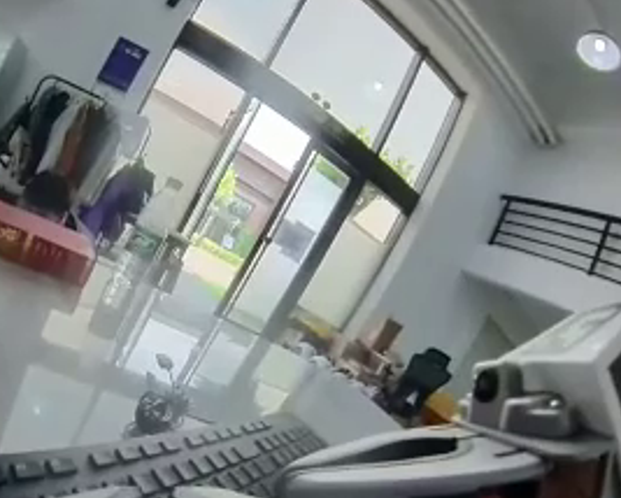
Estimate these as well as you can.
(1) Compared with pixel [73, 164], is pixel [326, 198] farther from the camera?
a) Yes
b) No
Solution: a
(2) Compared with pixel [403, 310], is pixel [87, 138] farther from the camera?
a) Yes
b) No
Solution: b
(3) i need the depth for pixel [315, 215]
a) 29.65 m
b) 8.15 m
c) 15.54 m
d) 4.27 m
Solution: d
